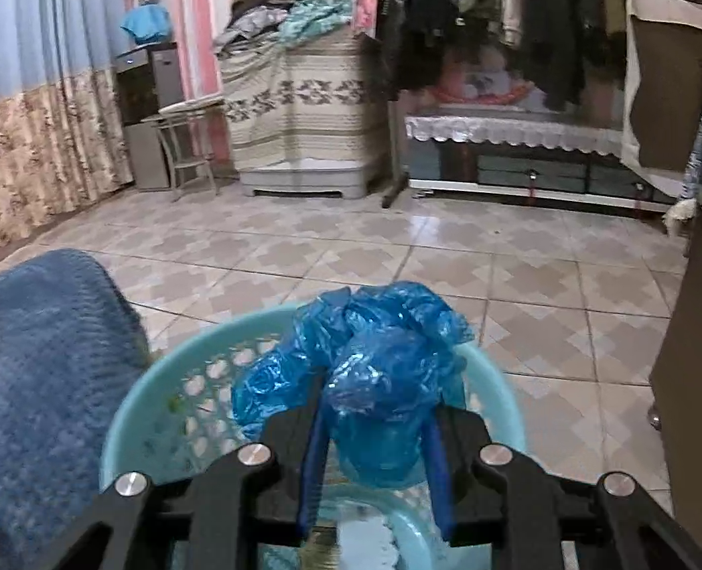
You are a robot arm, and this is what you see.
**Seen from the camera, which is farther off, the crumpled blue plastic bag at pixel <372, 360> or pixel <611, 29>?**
pixel <611, 29>

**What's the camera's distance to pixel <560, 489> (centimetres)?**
around 6.4 cm

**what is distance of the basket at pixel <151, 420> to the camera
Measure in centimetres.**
around 24.8 cm

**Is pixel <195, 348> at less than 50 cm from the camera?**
yes

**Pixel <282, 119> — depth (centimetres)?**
around 189.6 cm

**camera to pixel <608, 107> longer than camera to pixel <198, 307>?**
yes

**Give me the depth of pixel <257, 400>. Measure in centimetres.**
around 13.3 cm

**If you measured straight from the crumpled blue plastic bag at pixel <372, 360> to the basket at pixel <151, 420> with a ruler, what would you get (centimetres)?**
around 21.7 cm

